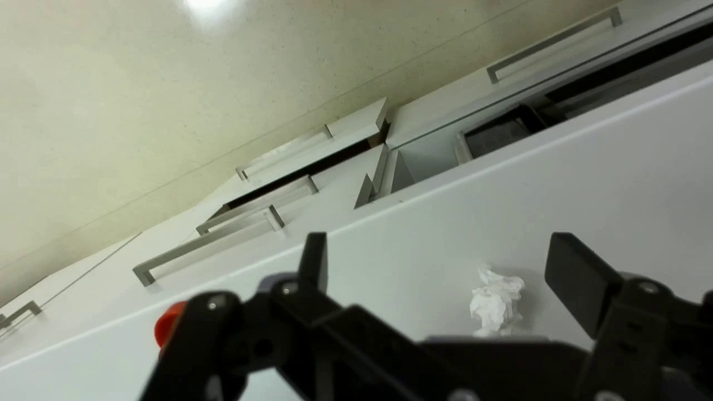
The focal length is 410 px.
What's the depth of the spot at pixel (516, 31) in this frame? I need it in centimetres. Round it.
102 centimetres.
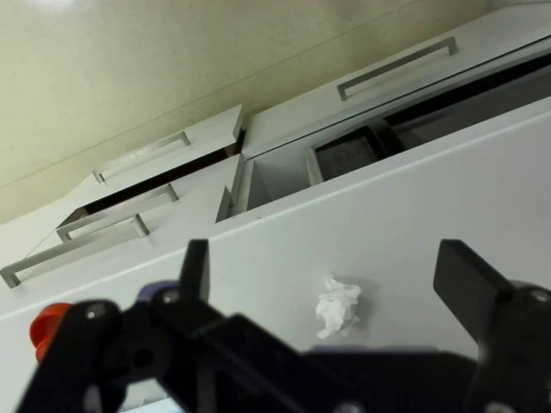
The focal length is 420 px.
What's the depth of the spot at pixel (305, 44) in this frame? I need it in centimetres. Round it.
112 centimetres.
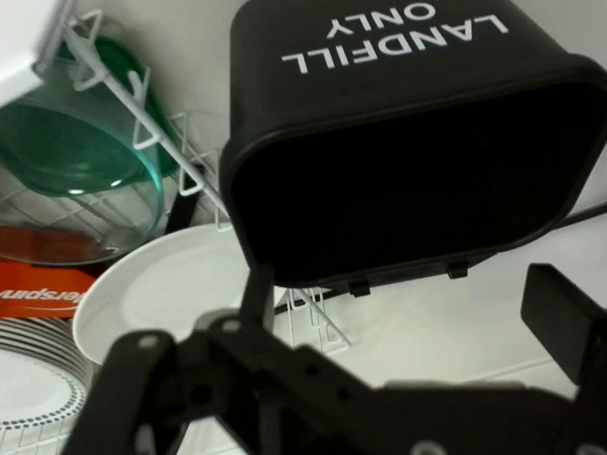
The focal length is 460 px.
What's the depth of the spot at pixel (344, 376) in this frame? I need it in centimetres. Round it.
9 centimetres.
